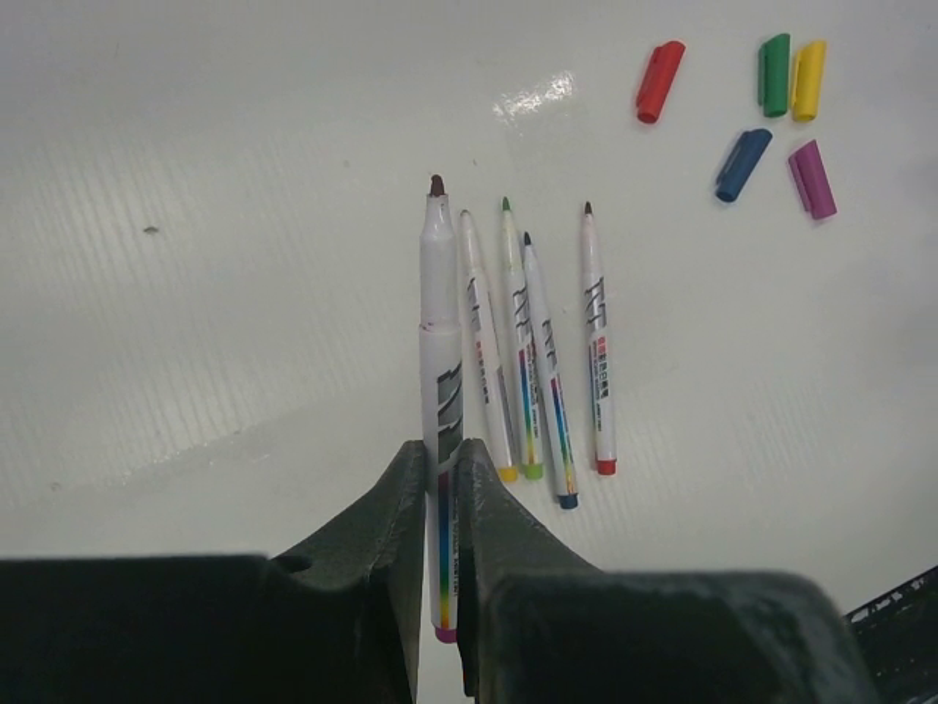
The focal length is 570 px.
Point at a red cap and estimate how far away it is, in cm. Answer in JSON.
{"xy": [666, 57], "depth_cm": 28.6}
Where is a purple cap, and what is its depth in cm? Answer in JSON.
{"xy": [806, 162], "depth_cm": 30.5}
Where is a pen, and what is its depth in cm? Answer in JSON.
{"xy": [441, 338], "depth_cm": 12.9}
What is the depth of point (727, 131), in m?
0.30
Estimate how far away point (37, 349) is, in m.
0.23
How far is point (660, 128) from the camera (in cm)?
29.5
